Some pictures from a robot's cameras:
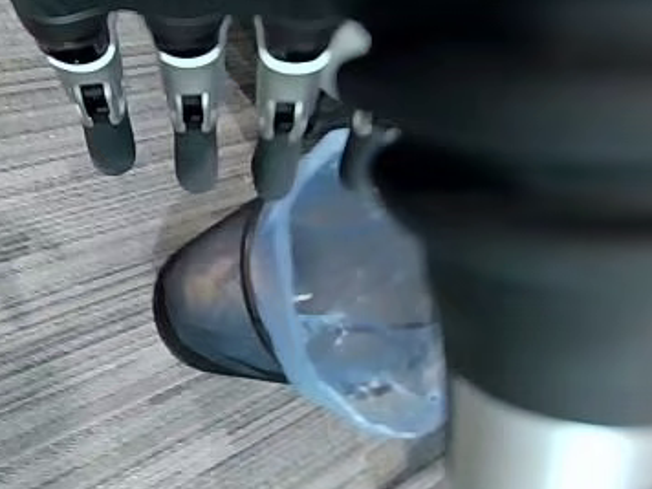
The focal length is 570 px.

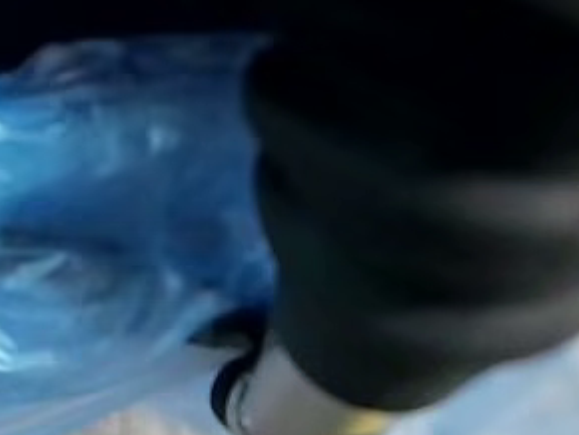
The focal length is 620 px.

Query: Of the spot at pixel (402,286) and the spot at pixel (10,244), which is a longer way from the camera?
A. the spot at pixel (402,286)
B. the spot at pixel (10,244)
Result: B. the spot at pixel (10,244)
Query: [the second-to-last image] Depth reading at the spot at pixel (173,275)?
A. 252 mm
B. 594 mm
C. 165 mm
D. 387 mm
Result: B. 594 mm
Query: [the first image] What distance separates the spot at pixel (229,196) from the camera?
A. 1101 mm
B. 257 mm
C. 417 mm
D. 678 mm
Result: D. 678 mm
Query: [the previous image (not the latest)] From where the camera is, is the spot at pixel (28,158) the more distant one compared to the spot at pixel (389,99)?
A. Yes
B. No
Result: A. Yes
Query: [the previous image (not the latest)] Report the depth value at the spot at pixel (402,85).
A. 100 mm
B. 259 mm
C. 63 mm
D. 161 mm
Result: C. 63 mm
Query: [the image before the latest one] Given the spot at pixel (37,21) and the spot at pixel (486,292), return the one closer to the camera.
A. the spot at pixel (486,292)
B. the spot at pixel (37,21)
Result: A. the spot at pixel (486,292)
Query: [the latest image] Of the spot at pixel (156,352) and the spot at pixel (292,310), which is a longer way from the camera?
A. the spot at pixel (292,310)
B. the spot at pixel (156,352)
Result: B. the spot at pixel (156,352)
